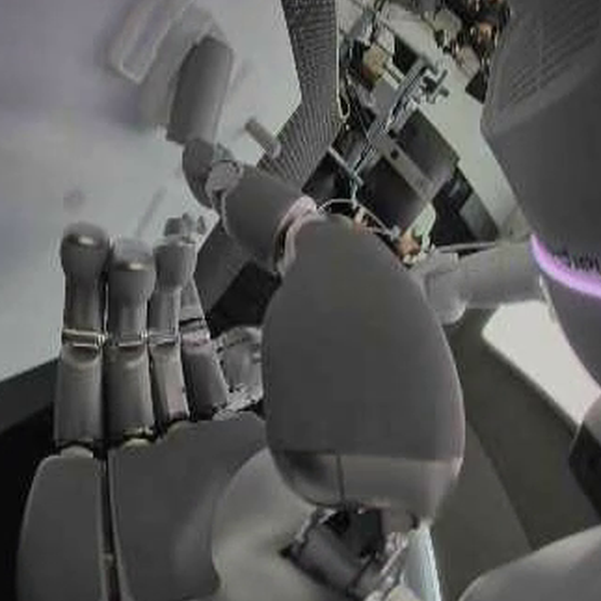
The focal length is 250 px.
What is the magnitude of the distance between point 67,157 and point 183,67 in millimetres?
85

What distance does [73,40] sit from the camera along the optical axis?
0.055 meters

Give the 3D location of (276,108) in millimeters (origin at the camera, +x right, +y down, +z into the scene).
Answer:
(-22, -191, 275)

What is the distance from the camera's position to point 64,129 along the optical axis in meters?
0.079

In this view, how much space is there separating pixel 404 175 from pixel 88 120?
127.2 centimetres

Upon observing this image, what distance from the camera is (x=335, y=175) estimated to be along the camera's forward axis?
1.412 m

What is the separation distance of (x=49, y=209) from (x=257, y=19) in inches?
7.68

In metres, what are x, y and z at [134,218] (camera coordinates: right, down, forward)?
(-0.149, -0.059, 0.187)

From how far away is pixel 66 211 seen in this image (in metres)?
0.111

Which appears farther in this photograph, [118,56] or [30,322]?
[30,322]

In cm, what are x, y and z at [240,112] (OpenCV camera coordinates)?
(-5.4, -15.2, 21.7)

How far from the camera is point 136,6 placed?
71 mm

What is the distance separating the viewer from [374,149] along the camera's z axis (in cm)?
114.7

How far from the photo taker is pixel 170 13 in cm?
8.6

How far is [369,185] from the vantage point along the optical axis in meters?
1.208

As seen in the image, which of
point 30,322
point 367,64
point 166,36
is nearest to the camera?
point 166,36

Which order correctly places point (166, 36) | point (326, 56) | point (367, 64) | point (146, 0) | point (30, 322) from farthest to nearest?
point (367, 64) → point (326, 56) → point (30, 322) → point (166, 36) → point (146, 0)

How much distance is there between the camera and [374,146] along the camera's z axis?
111.0cm

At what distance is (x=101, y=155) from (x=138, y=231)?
0.316 feet

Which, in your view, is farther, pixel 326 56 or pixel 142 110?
pixel 326 56

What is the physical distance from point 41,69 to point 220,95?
0.106m

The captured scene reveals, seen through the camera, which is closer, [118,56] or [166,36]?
[118,56]

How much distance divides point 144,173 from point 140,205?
30mm
